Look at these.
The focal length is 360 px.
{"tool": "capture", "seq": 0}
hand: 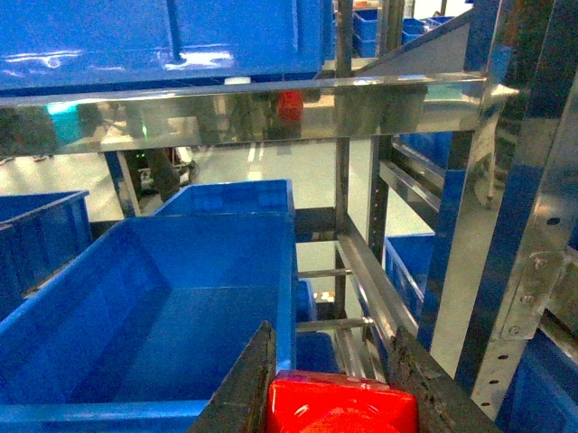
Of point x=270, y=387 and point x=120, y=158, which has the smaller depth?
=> point x=270, y=387
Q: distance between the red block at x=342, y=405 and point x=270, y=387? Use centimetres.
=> about 2.3 centimetres
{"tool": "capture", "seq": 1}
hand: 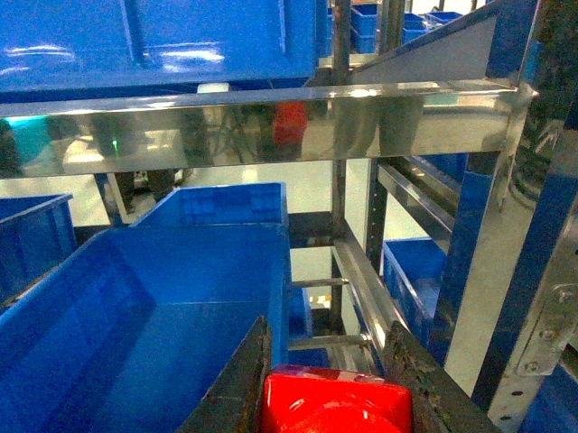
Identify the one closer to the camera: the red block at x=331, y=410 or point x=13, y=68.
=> the red block at x=331, y=410
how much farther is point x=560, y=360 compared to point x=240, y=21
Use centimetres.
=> about 15.1 centimetres
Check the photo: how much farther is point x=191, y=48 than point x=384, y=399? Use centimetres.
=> about 16.6 centimetres
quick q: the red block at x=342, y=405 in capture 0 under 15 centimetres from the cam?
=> yep
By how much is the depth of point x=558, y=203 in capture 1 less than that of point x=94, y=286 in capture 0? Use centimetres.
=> 30.1 centimetres
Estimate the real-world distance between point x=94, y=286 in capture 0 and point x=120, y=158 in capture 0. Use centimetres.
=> about 59.4 centimetres
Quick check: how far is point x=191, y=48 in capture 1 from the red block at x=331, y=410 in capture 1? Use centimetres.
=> about 24.3 centimetres
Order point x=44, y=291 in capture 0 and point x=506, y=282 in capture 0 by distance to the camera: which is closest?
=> point x=506, y=282 in capture 0
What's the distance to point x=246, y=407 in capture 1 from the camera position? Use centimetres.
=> about 6.7 centimetres
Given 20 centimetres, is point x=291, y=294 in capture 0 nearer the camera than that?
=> nope
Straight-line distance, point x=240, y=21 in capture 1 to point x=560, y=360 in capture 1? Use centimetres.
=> about 44.9 centimetres
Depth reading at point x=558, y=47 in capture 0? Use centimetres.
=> about 24.8 centimetres
